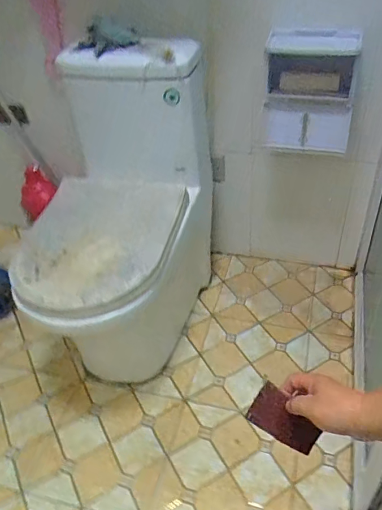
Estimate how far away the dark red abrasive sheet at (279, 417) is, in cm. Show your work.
Edges: (254, 398), (317, 440)
Physical size: about 9.1 cm
Apparent size = sqrt((317 - 254)^2 + (440 - 398)^2) = 76 px
Focal length: about 440 px
Depth = focal length * physical size / apparent size = 440 * 9.1 / 76 = 52.7 cm
